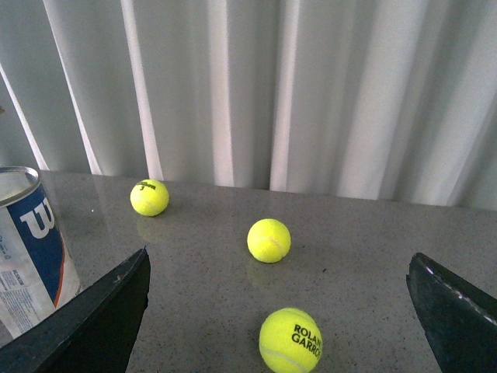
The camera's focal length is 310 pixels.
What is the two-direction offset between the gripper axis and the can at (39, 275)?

18.4cm left and 12.0cm down.

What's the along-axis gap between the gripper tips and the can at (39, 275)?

11.0cm.

